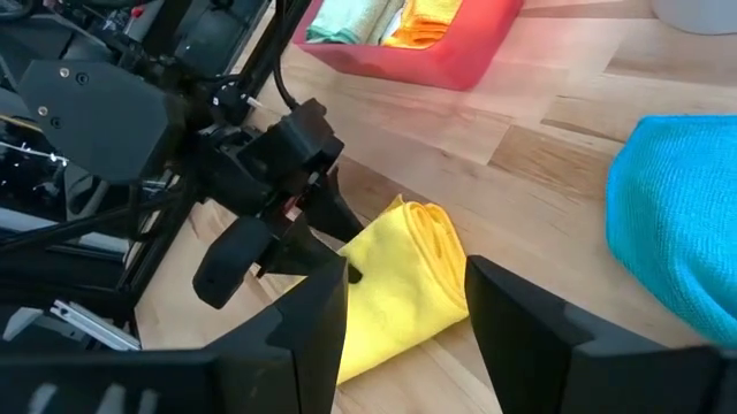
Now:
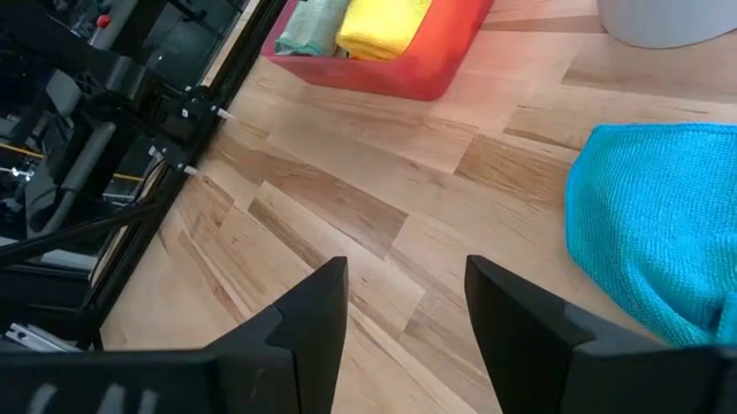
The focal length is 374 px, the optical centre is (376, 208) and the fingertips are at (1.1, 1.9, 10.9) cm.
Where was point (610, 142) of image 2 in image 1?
[658, 134]
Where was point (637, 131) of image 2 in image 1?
[688, 123]
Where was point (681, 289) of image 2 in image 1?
[734, 289]
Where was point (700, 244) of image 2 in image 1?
out of view
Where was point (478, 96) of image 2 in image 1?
[514, 85]
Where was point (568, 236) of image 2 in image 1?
[609, 231]
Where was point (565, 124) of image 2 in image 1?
[608, 115]
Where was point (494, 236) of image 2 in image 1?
[529, 229]
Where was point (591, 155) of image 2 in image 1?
[636, 148]
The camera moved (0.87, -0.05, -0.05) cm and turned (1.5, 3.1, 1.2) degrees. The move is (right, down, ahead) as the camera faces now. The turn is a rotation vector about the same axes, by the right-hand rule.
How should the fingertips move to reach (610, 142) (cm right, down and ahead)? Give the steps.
In image 1: (658, 134)
Lens distortion: small
Corrected for the turn = (658, 134) rotated by (-1.5, -3.1, -1.2) degrees = (625, 141)
Parallax in x = 625 − 610 = 15 px
Pixels from centre = 625 − 376 = 249 px
Depth = (focal length × move right − pixels from centre × move ahead) / parallax = (374 × 0.87 − 249 × (-0.05)) / 15 = (325.38 − (-12.45)) / 15 = 337.83 / 15 = 22.5 cm
Right of the camera ≈ 14.3 cm
Down from the camera ≈ -4.1 cm
From the fingertips = (right, down, depth) − fingertips = (14.3, -4.1, 22.5) − (1.1, 1.9, 10.9) = (13.2, -6.0, 11.6) cm
Would the fingertips close on that exact spot? no
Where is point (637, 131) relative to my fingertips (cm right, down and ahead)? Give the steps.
In image 1: (688, 123)
Lens distortion: small
Corrected for the turn = (688, 123) rotated by (-1.5, -3.1, -1.2) degrees = (652, 131)
Parallax in x = 652 − 637 = 15 px
Pixels from centre = 652 − 376 = 276 px
Depth = (focal length × move right − pixels from centre × move ahead) / parallax = (374 × 0.87 − 276 × (-0.05)) / 15 = (325.38 − (-13.8)) / 15 = 339.18 / 15 = 22.6 cm
Right of the camera ≈ 16.0 cm
Down from the camera ≈ -4.7 cm
From the fingertips = (right, down, depth) − fingertips = (16.0, -4.7, 22.6) − (1.1, 1.9, 10.9) = (14.9, -6.6, 11.7) cm
Would the fingertips close on that exact spot? no
